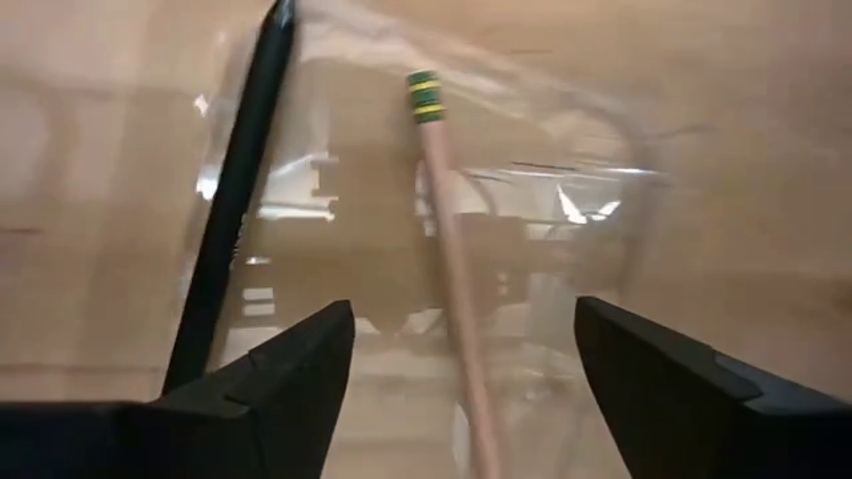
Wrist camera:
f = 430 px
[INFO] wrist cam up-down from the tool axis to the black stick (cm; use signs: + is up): 1.8
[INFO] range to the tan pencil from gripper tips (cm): 4.0
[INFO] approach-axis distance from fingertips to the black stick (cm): 3.2
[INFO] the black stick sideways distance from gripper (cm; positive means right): -7.1
